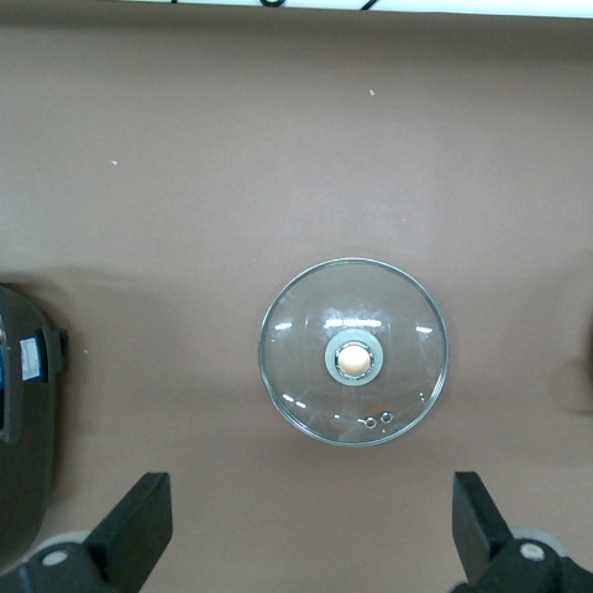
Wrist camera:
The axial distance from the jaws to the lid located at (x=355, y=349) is 16in.
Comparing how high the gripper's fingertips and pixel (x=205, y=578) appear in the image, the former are higher.
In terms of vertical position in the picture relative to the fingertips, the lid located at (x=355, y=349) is further up.
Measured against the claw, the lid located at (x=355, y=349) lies right.
